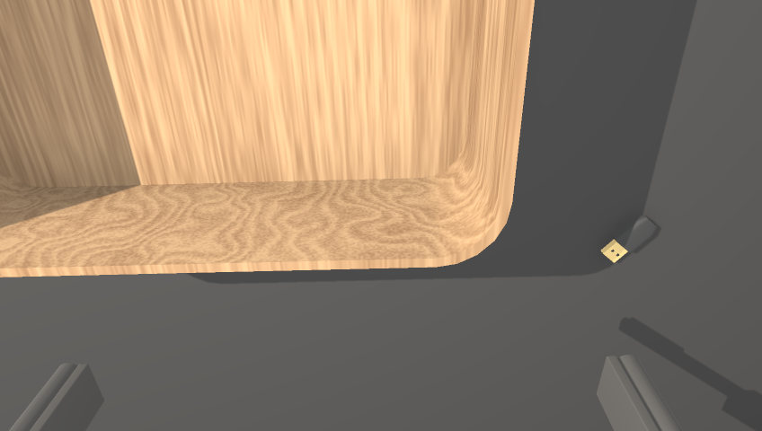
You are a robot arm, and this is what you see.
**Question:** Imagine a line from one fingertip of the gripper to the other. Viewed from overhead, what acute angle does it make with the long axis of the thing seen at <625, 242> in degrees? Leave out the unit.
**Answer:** 50

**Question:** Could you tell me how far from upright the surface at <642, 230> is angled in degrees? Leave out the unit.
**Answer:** 87

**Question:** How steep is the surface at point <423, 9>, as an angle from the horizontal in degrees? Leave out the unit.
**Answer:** 0

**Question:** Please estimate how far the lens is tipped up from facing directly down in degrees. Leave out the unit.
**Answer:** 27

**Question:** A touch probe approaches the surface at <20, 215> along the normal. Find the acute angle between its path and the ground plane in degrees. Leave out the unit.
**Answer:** 0

